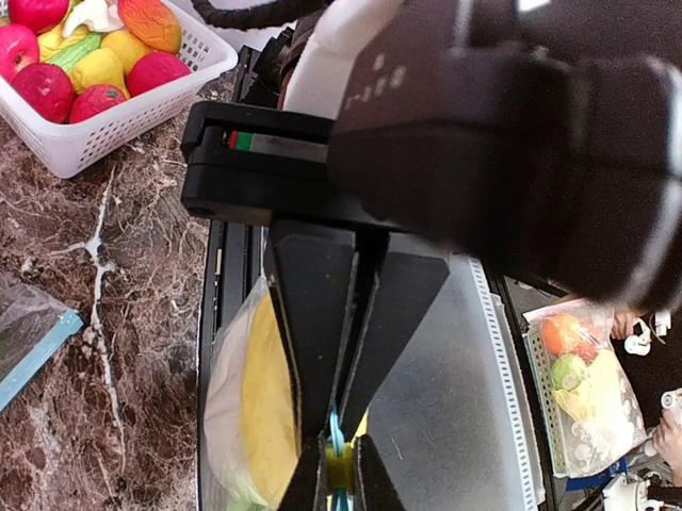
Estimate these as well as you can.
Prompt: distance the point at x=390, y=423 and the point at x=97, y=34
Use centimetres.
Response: 58.4 cm

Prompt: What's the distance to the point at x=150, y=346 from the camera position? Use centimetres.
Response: 27.3 cm

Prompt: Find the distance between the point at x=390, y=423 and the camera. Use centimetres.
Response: 36.6 cm

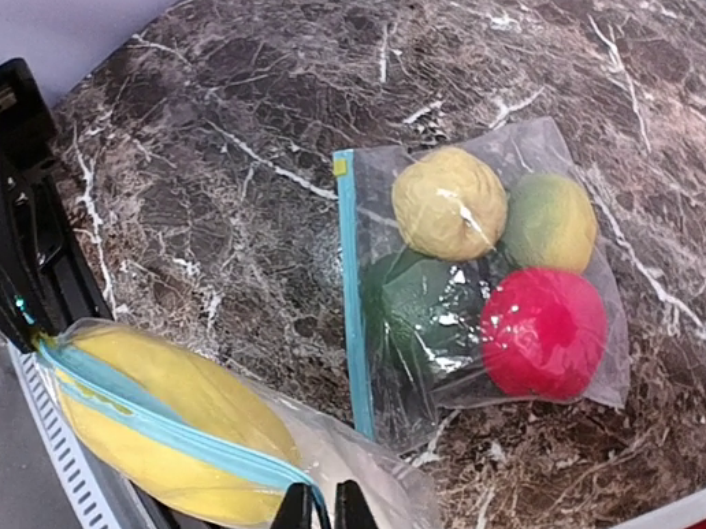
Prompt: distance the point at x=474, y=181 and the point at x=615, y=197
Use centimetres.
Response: 14.0 cm

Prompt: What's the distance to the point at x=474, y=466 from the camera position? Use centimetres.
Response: 27.0 cm

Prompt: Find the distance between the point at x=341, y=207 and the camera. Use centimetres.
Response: 33.3 cm

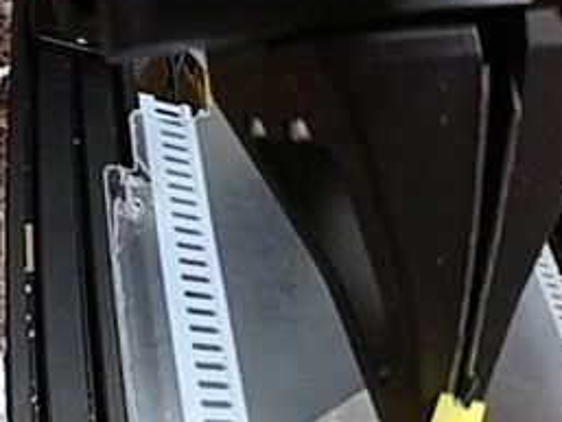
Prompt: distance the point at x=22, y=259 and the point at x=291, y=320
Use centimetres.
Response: 16.3 cm

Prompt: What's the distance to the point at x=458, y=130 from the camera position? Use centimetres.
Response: 9.4 cm

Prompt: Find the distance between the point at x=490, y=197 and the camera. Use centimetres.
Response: 10.4 cm

